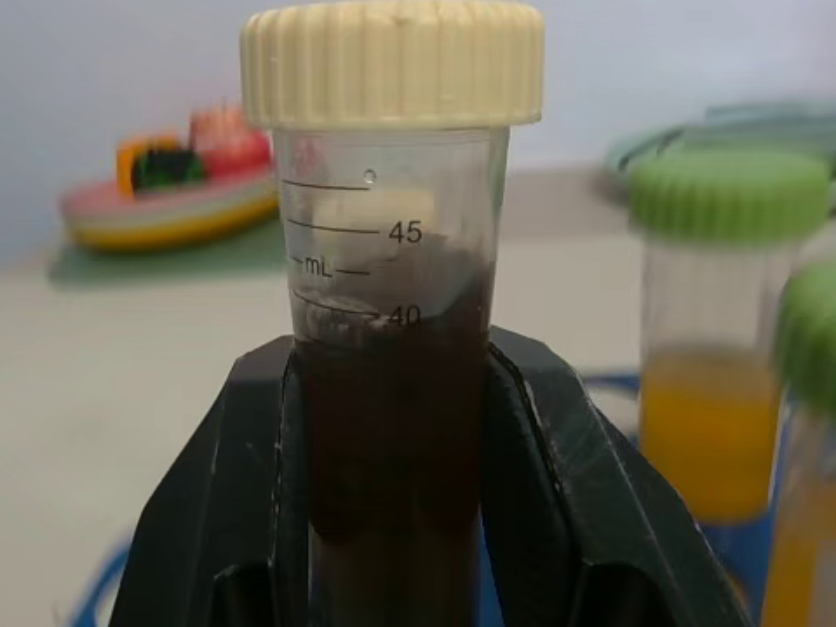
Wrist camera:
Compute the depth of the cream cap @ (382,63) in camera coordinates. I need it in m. about 0.066 m
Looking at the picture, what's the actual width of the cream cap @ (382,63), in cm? about 1.2 cm
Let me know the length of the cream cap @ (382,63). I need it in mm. about 32 mm
